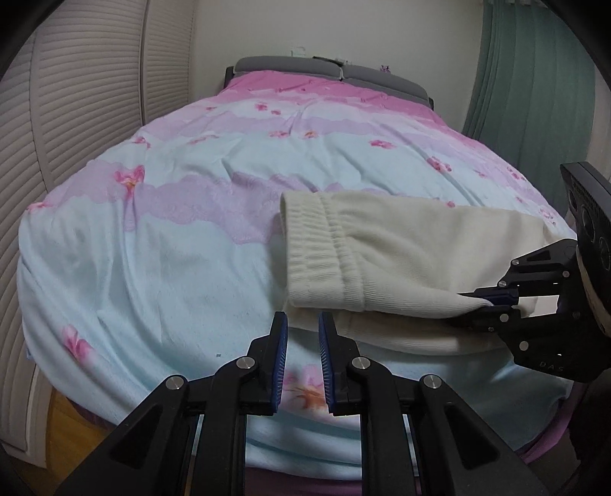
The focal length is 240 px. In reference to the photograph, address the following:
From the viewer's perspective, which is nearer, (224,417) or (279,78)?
(224,417)

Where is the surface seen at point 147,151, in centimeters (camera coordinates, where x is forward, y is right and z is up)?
(35.6, -30.6, 21.6)

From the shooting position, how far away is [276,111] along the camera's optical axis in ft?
1.982

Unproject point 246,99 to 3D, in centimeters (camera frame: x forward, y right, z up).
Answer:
(79.1, -23.0, 66.3)

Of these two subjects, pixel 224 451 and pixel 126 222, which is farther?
pixel 126 222

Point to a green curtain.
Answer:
[527,95]

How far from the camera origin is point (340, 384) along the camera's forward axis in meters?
0.069

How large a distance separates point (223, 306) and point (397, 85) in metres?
2.287

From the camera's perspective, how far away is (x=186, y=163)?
320 mm

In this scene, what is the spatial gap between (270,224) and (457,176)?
46.1 cm

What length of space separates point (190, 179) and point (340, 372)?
315 millimetres

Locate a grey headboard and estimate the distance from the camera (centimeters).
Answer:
[290, 65], 140.9 centimeters

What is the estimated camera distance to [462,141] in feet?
3.008

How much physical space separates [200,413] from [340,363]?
5.2 centimetres

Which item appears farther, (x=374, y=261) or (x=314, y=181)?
(x=314, y=181)

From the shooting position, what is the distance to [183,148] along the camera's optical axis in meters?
0.367

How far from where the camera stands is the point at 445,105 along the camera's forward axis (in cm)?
179.6

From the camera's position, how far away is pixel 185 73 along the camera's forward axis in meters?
1.438

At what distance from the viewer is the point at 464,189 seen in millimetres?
402
